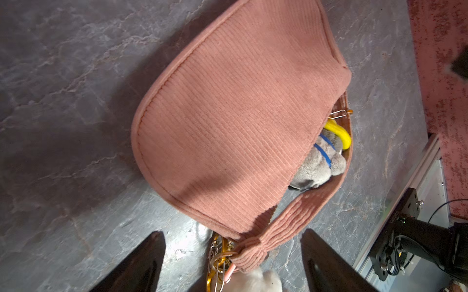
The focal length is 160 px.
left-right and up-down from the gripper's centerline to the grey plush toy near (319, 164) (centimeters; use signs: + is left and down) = [-8.1, -0.3]
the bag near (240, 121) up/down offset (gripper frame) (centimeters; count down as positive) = -4.3
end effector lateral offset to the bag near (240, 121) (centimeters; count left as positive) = -0.7
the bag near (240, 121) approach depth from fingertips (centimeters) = 6.6
